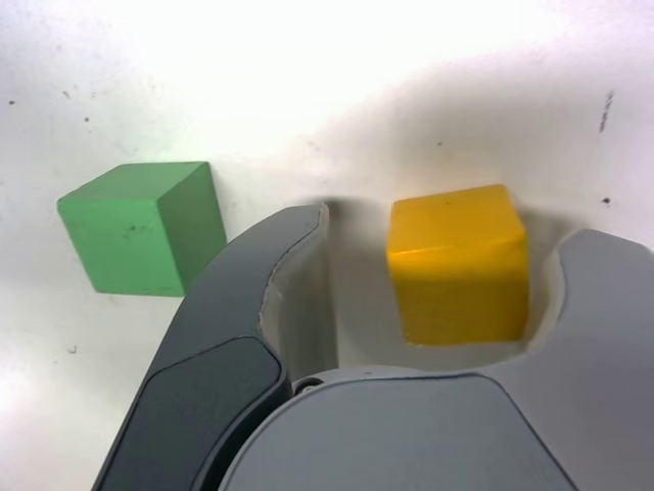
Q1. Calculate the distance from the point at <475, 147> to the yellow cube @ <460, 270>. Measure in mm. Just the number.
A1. 48

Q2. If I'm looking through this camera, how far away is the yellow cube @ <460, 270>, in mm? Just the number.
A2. 119

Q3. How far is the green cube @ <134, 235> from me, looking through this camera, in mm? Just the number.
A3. 137

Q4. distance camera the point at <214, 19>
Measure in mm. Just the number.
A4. 134

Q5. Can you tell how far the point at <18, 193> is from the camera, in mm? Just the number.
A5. 189

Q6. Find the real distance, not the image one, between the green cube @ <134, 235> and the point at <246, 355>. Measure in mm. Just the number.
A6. 86

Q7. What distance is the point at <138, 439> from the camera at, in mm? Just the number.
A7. 61

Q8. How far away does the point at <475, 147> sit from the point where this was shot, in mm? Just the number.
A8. 139

